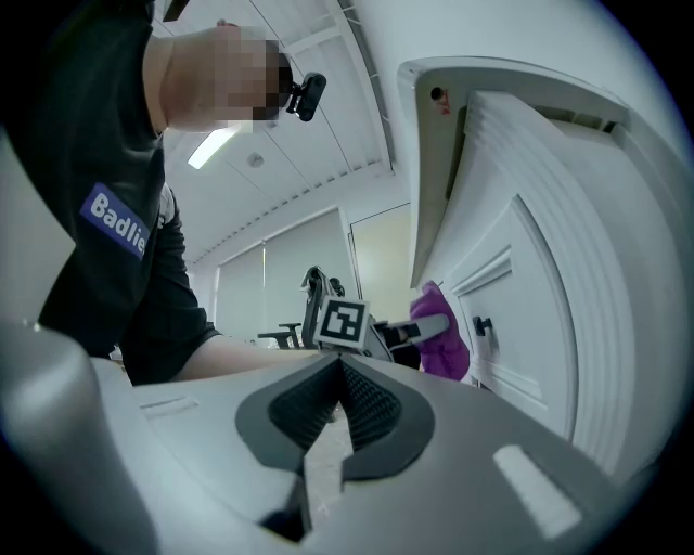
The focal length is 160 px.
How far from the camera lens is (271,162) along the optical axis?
1975 millimetres

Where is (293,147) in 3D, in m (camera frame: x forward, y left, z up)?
(1.869, 0.722, 1.700)

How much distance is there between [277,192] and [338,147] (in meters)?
1.258

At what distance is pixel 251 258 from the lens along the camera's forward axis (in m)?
3.186

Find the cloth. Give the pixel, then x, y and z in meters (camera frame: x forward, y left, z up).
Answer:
(444, 338), at (0.208, -0.141, -0.096)

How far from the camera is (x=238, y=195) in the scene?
233.0cm

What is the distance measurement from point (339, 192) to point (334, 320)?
2718 millimetres

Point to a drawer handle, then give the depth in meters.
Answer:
(480, 325), 0.192 meters

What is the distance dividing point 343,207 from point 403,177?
1010 millimetres

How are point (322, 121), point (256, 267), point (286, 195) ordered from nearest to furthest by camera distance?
point (322, 121), point (286, 195), point (256, 267)

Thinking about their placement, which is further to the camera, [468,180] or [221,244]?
[221,244]

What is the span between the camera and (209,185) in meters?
1.951

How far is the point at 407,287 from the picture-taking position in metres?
1.337

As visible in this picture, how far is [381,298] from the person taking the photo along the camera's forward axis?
4.537ft

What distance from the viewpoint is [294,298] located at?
8.432 feet

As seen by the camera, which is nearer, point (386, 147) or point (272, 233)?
point (386, 147)

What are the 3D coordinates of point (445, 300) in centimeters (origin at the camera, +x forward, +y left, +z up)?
(24.0, -15.9, -4.6)

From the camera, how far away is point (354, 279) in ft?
7.607

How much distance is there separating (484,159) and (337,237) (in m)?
2.524
